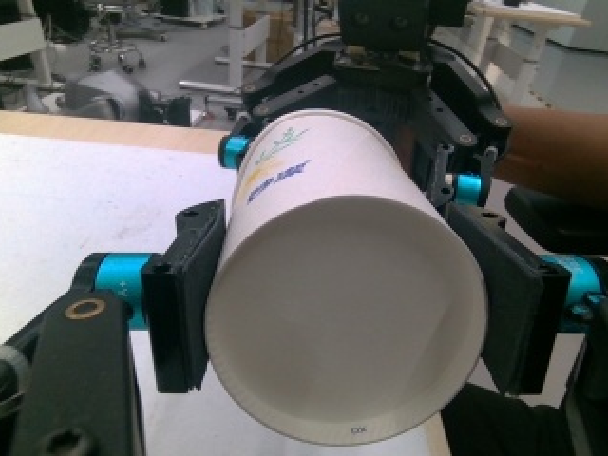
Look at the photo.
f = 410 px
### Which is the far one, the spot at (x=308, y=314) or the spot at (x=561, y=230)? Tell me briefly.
The spot at (x=561, y=230), by depth.

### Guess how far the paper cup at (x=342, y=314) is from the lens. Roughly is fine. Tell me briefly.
Around 7cm.

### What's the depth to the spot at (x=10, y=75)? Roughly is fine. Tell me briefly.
235cm.

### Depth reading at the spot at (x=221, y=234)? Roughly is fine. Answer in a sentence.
It's 9cm away.

